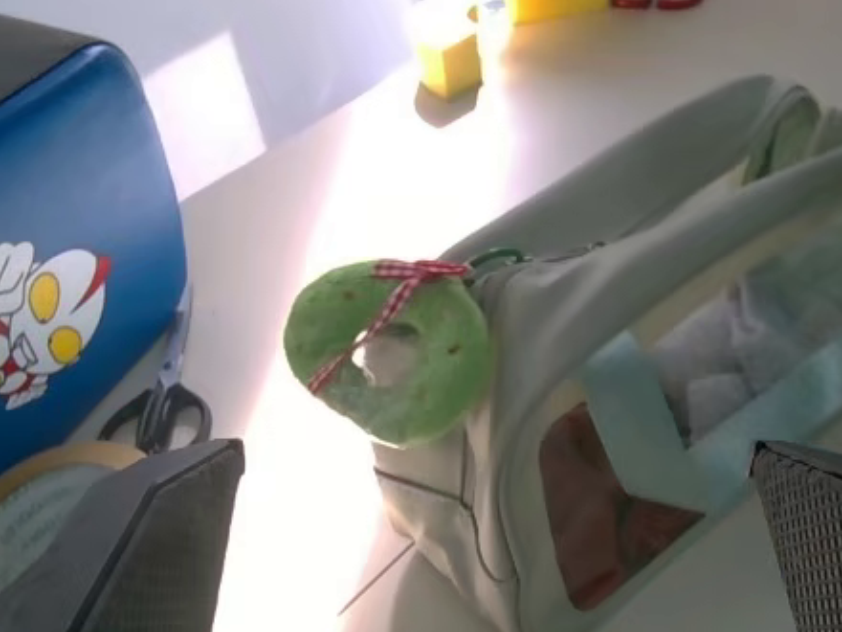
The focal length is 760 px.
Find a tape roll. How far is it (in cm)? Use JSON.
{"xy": [4, 529], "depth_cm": 35.3}
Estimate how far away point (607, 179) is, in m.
0.284
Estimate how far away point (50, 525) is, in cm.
37.0
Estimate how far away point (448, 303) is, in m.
0.230
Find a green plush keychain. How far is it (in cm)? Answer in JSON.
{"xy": [414, 313], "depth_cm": 23.2}
